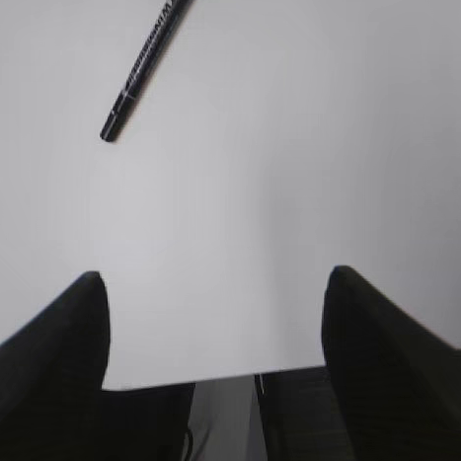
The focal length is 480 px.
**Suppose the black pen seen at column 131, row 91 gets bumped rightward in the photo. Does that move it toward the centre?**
yes

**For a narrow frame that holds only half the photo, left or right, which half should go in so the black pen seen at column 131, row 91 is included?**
left

